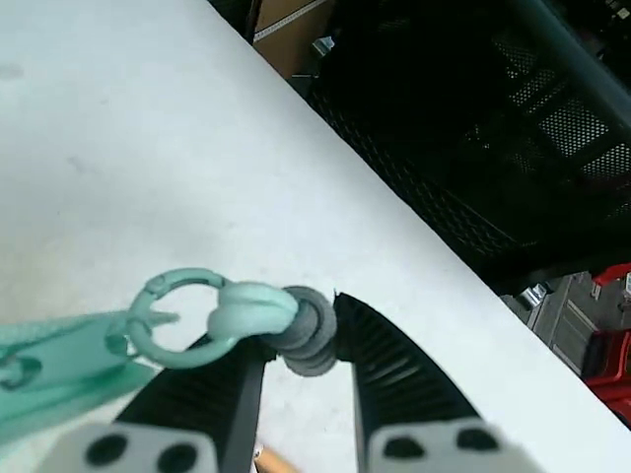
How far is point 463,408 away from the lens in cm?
9.2

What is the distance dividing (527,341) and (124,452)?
425 mm

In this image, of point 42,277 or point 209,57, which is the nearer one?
point 42,277

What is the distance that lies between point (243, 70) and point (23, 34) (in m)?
0.171

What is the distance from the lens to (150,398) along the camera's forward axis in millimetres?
93

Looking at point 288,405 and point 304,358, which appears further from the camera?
point 288,405

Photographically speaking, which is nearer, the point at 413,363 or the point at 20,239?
the point at 413,363

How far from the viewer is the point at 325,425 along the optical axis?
31.0 cm

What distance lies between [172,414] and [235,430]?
1.3cm

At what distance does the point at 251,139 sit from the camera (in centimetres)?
38.5

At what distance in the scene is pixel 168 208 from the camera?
32.6cm

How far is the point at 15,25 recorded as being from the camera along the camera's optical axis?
333mm

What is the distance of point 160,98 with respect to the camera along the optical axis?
14.26 inches

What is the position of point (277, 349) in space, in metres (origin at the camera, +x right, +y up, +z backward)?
(-0.013, -0.030, -0.120)

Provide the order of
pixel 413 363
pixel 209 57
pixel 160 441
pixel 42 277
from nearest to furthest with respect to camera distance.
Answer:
pixel 160 441, pixel 413 363, pixel 42 277, pixel 209 57

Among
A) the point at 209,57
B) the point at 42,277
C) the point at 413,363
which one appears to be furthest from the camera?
the point at 209,57

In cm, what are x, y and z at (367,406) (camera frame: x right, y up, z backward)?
(0.8, -3.6, -9.4)

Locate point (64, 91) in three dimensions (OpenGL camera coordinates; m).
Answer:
(-0.193, 0.108, -0.329)

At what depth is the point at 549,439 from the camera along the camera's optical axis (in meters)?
0.390

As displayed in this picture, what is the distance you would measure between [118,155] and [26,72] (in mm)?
89

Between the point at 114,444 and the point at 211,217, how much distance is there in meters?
0.269

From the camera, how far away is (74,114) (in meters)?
0.325

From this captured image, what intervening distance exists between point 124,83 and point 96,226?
127 millimetres
